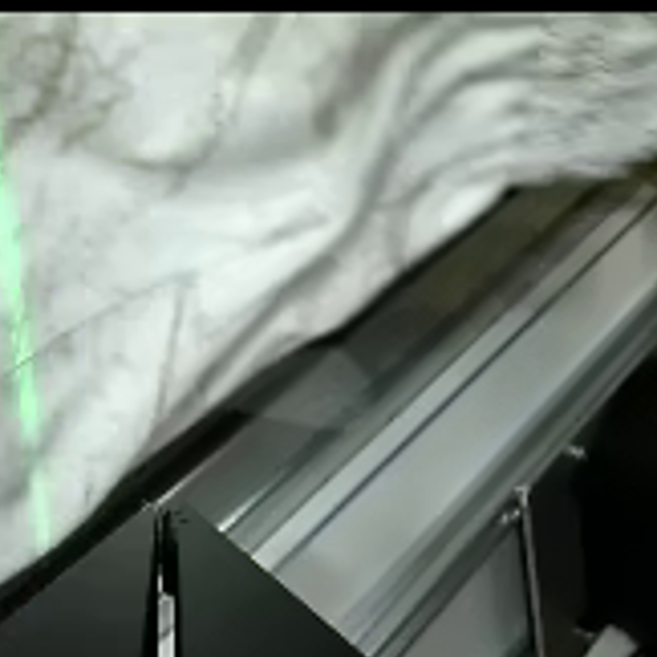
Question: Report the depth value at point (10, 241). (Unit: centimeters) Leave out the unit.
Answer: 24.5

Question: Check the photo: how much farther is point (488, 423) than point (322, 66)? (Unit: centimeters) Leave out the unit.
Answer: 11.1

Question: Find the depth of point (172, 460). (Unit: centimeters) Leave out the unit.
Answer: 30.8

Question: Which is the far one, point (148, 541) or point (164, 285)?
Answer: point (164, 285)

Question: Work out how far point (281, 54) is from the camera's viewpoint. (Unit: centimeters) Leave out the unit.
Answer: 28.9

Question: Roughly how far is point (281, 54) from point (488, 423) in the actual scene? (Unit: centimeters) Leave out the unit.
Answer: 19.1

